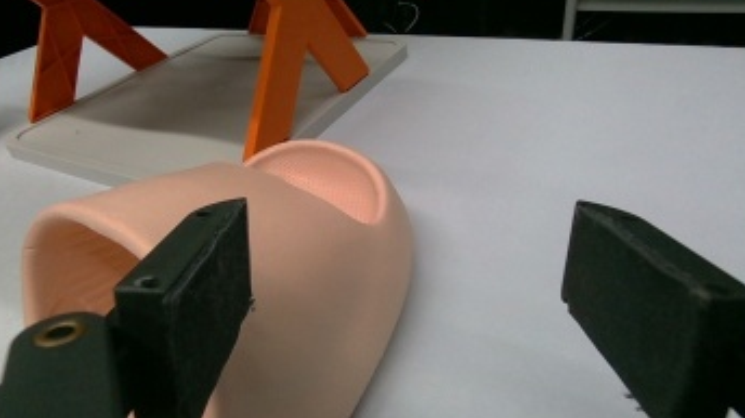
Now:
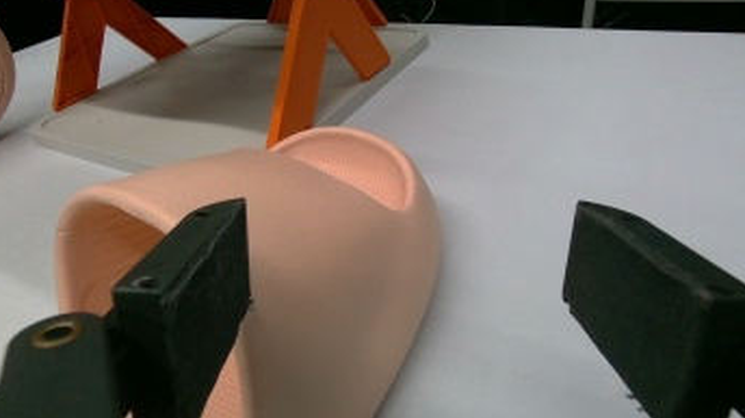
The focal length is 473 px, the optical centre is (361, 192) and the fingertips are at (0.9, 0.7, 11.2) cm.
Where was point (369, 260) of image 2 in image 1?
[339, 273]
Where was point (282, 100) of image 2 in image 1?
[259, 112]
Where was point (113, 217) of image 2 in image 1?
[80, 234]
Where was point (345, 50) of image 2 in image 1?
[322, 62]
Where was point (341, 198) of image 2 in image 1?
[314, 211]
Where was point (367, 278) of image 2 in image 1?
[337, 290]
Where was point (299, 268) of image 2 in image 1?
[279, 278]
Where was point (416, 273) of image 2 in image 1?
[389, 283]
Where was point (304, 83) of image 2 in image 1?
[280, 95]
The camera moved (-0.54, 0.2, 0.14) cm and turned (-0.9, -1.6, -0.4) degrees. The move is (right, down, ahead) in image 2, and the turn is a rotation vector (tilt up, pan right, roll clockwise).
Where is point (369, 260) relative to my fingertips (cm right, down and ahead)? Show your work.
Match in image 1: (339, 273)
Lens distortion: small
Without the rotation = (339, 273) rotated by (0.9, 1.6, 0.4) degrees = (352, 265)
Disparity in x = 352 - 369 = -17 px
Pixels from centre = 352 - 361 = -9 px
Depth = (focal length × move right - pixels from centre × move ahead) / disparity = (473 × (-0.54) - (-9) × 0.14) / (-17) = (-255.42 - (-1.26)) / (-17) = -254.16 / (-17) = 15.0 cm
Right of the camera = (x - centre x) × depth / focal length = (369 - 361) × 15.0 / 473 = 0.3 cm
Down from the camera = (y - centre y) × depth / focal length = (260 - 192) × 15.0 / 473 = 2.2 cm
Offset = (right, down, depth) - fingertips = (0.3, 2.2, 15.0) - (0.9, 0.7, 11.2) = (-0.6, 1.5, 3.8) cm
Between the fingers? no
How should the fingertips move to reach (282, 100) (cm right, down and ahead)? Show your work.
Match in image 1: (259, 112)
Lens distortion: small
Without the rotation = (259, 112) rotated by (0.9, 1.6, 0.4) degrees = (273, 104)
Disparity in x = 273 - 282 = -9 px, too small to triangulate
Depth ≈ 26.6 cm
Right of the camera = (x - centre x) × depth / focal length = (282 - 361) × 26.6 / 473 = -4.4 cm
Down from the camera = (y - centre y) × depth / focal length = (100 - 192) × 26.6 / 473 = -5.2 cm
Offset = (right, down, depth) - fingertips = (-4.4, -5.2, 26.6) - (0.9, 0.7, 11.2) = (-5.3, -5.9, 15.4) cm
Between the fingers? no
